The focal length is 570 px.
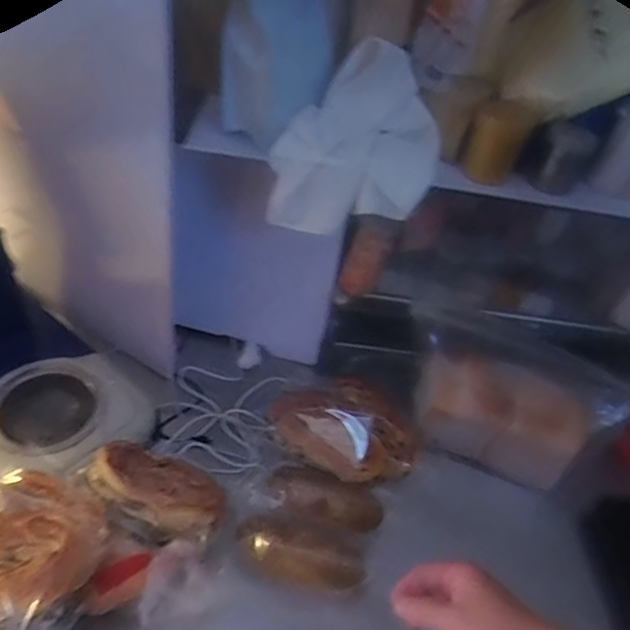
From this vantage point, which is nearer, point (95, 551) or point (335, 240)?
point (95, 551)

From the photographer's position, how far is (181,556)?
61.7 centimetres

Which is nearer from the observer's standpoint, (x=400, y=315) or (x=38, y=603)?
(x=38, y=603)

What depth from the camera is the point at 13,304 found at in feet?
2.566

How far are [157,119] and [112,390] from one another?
35.7cm

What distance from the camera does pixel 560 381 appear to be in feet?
2.464

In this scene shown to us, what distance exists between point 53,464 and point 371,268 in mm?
477

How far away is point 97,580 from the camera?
23.04 inches

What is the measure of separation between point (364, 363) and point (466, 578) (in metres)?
0.465

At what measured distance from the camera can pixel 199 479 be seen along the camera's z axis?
0.692m

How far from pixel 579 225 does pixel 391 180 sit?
272 millimetres

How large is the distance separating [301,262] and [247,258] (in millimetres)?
82

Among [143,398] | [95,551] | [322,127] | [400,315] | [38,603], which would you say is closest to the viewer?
[38,603]

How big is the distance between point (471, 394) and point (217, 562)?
380 mm

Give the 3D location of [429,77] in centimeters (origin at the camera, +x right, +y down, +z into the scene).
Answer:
(13.7, -28.4, 68.3)

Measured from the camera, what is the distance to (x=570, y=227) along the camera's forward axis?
0.749 meters

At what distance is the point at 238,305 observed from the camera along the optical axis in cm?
88.3

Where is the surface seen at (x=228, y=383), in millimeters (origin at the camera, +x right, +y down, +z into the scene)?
(-128, 102, 849)

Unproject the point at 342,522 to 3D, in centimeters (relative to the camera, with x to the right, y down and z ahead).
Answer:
(3.3, 24.9, 68.5)

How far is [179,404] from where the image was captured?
2.656 ft

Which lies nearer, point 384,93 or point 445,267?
point 384,93

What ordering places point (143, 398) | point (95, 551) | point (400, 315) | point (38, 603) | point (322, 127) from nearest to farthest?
point (38, 603), point (95, 551), point (322, 127), point (143, 398), point (400, 315)

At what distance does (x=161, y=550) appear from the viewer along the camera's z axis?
614 mm
